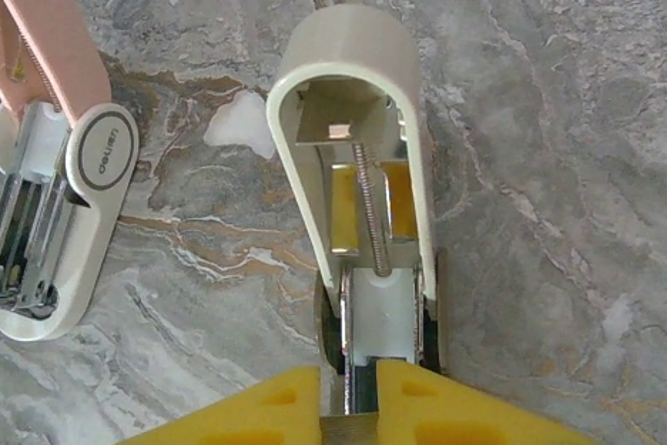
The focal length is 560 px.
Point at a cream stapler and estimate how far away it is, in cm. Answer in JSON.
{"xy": [345, 116], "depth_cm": 8.5}
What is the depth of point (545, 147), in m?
0.136
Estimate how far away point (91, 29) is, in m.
0.173
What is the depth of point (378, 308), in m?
0.114
